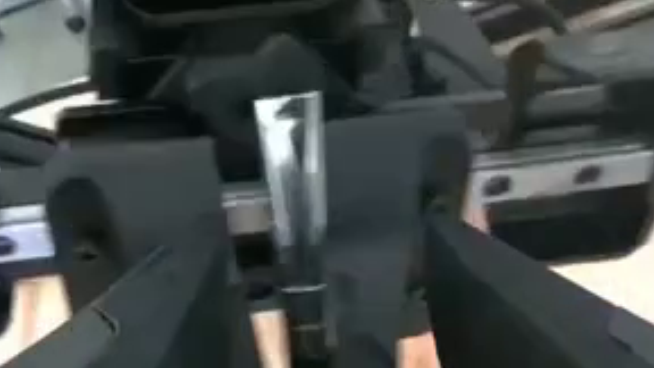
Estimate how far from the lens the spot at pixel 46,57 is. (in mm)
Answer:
2313 millimeters
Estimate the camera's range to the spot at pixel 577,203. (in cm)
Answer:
16.0 centimeters
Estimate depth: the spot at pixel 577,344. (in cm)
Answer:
7.1 centimeters
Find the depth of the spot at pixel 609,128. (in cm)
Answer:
14.7 centimeters
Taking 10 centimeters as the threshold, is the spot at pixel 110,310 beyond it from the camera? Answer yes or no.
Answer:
no
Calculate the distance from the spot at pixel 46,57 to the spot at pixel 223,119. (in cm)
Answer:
238.9 centimeters
